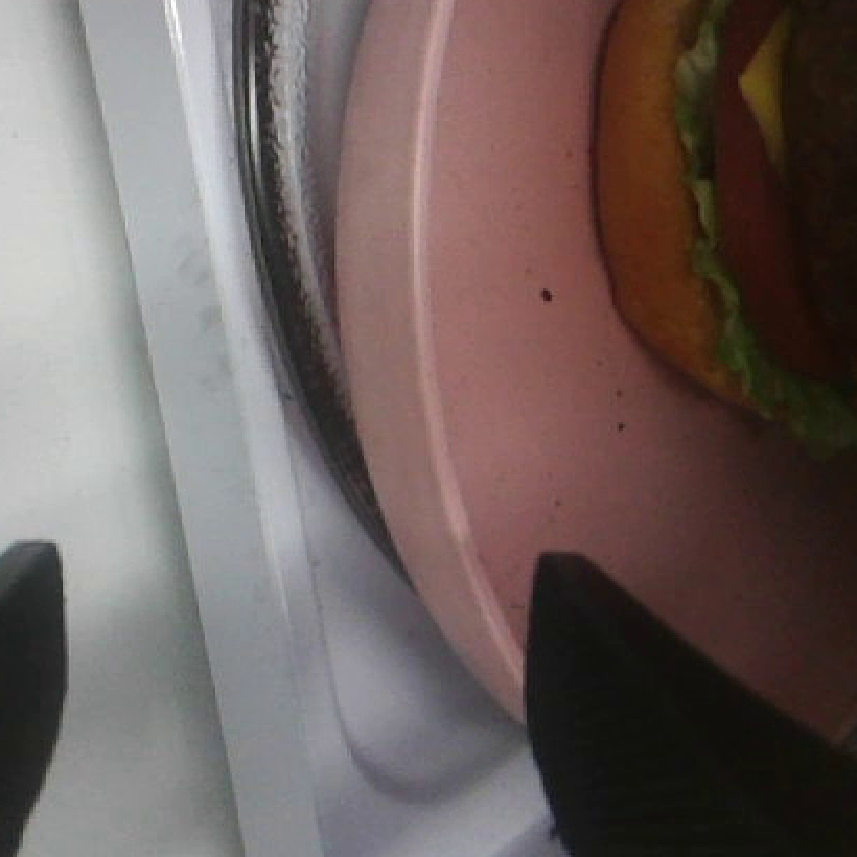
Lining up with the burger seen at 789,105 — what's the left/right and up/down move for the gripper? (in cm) 8.7 right / 4.6 up
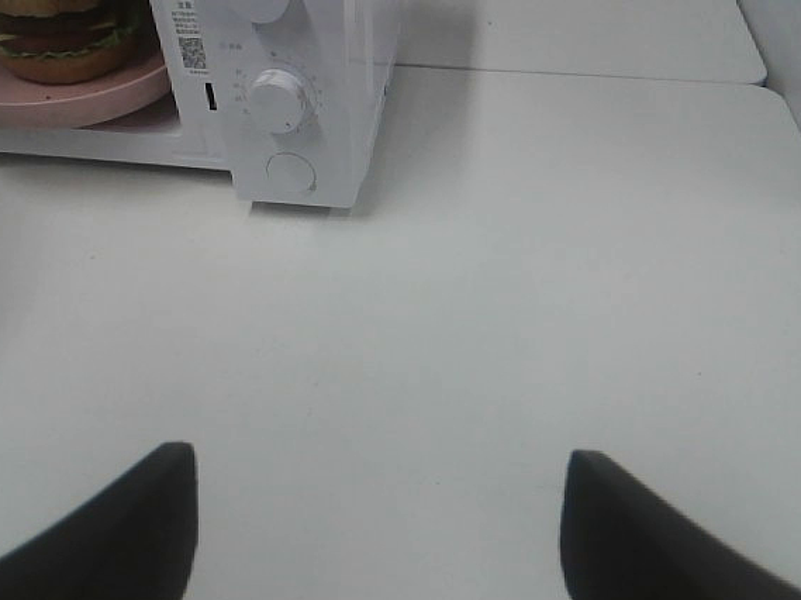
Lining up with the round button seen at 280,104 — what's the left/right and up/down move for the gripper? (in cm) 5.8 left / 3.7 up
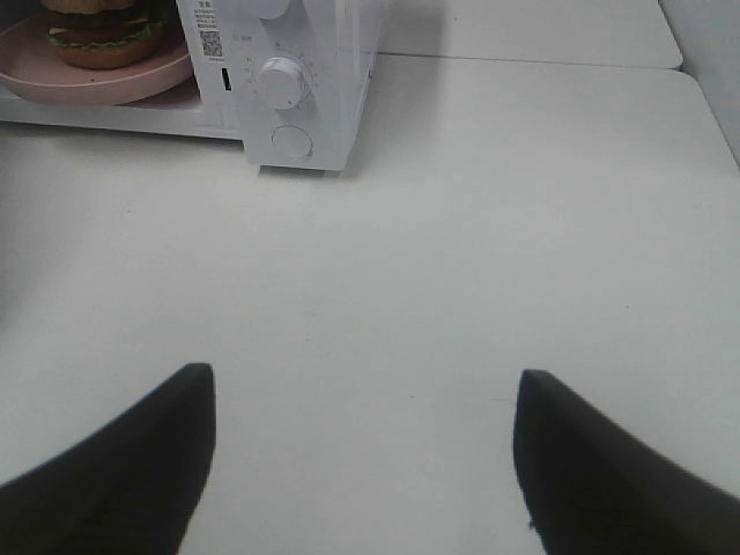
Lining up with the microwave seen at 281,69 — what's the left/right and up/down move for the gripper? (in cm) 5.8 left / 4.9 up
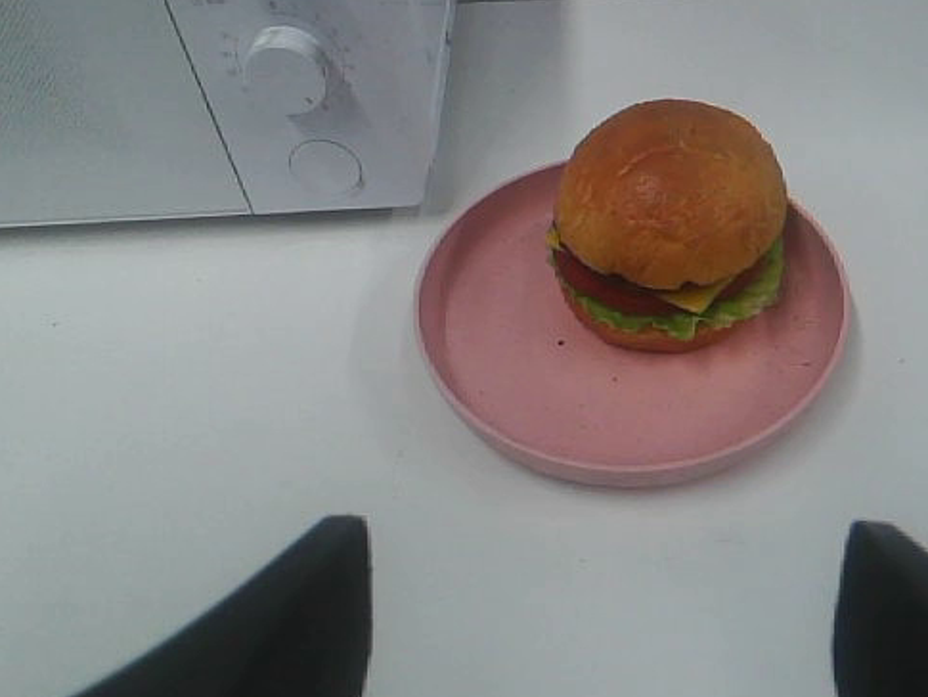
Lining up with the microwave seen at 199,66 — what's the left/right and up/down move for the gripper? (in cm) 17.6 left / 3.3 up
